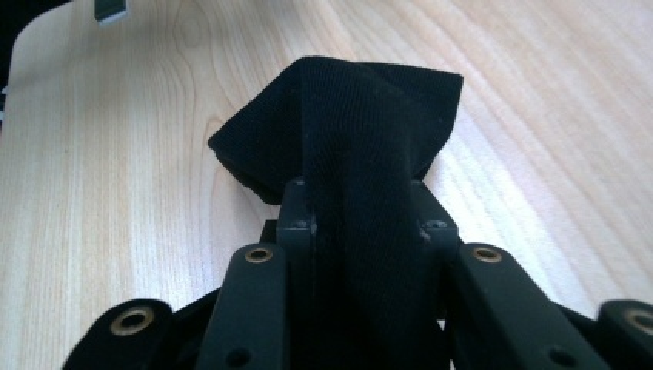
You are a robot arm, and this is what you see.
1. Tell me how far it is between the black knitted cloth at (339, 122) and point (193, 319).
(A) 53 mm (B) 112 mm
(A) 53 mm
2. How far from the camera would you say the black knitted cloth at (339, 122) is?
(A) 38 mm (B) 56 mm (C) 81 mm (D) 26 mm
(C) 81 mm
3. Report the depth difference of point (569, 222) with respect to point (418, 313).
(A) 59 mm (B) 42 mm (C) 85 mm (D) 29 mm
(B) 42 mm
